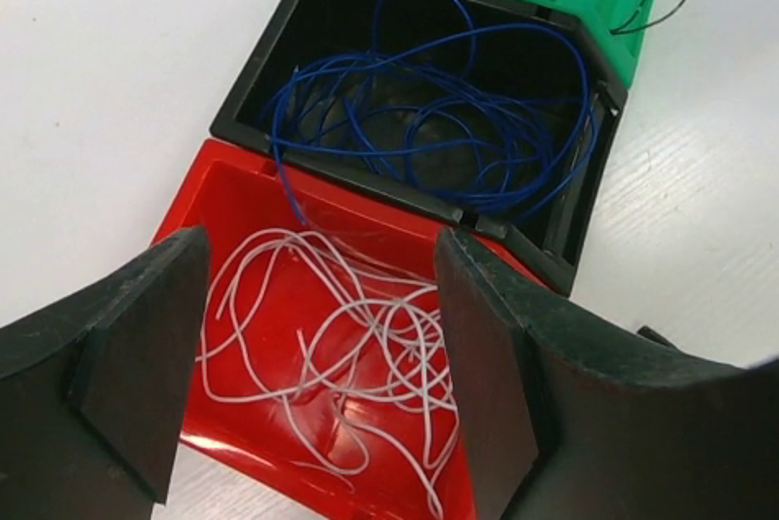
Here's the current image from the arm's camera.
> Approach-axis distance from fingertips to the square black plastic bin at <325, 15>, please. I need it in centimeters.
About 20.1 cm.
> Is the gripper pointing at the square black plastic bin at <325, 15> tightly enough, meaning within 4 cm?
No.
